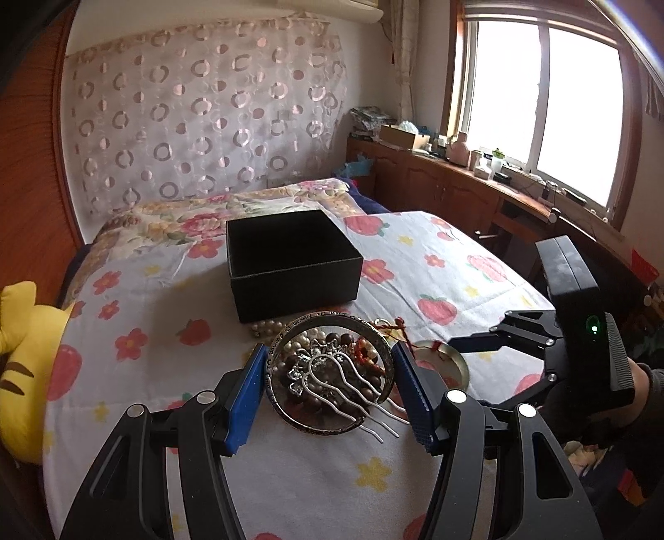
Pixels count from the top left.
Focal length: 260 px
Which is nearer in depth, pixel [297, 465] or pixel [378, 129]?
=> Pixel [297, 465], it seems.
Which is nearer in depth, pixel [440, 181] or pixel [350, 277]?
=> Pixel [350, 277], it seems.
Which is nearer in depth, pixel [397, 349] or pixel [364, 398]?
=> Pixel [397, 349], it seems.
is pixel [285, 295] further away than 10 centimeters from cam
Write 1 for yes and 0 for no.
=> 1
How distant is pixel [440, 181] from pixel [297, 465]? [centimeters] Roughly is fine.
=> It comes to 164 centimeters.
Taking depth into account, what's the distance between pixel [285, 295] and pixel [350, 277]? [centimeters] Roughly is fine.
=> It comes to 7 centimeters.
How far is pixel [397, 349] away from pixel [378, 129]? [centimeters] Roughly is fine.
=> I get 221 centimeters.
